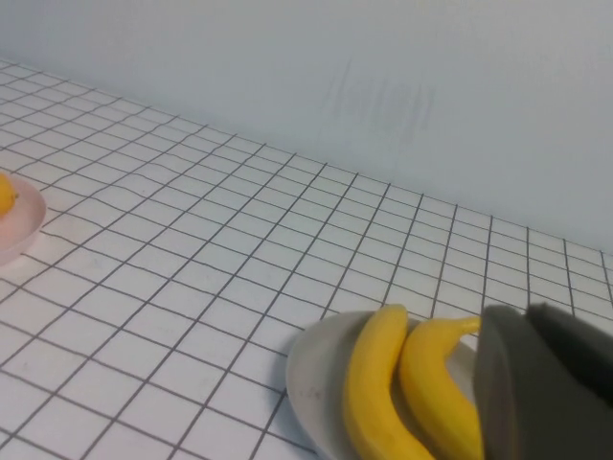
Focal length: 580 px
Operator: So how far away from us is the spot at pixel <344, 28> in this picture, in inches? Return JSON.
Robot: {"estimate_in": 28.8}
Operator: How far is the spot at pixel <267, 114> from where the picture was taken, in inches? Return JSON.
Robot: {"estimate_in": 32.5}
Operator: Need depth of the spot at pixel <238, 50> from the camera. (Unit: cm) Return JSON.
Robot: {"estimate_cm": 79.1}
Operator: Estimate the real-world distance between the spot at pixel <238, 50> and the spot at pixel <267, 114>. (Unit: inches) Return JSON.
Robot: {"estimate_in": 3.7}
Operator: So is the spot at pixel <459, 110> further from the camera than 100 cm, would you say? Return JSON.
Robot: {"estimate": false}
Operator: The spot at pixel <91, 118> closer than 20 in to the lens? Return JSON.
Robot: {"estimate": false}
